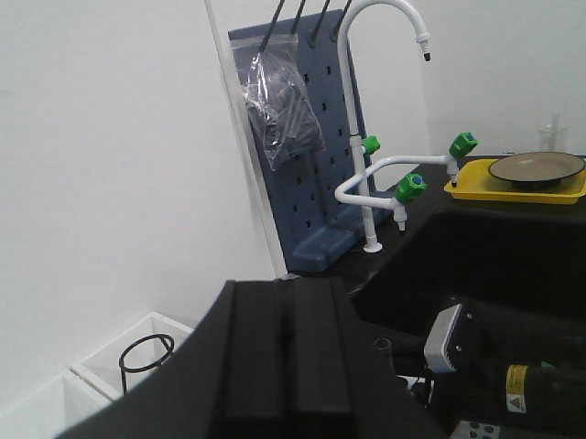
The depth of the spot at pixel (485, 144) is 1455 mm.
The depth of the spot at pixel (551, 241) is 1011 mm.
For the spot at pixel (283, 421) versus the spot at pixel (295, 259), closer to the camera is the spot at pixel (283, 421).
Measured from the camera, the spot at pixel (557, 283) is 1032 mm away.
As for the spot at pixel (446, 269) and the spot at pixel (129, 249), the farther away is the spot at pixel (446, 269).
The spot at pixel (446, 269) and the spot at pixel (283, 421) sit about 1213 mm from each other.
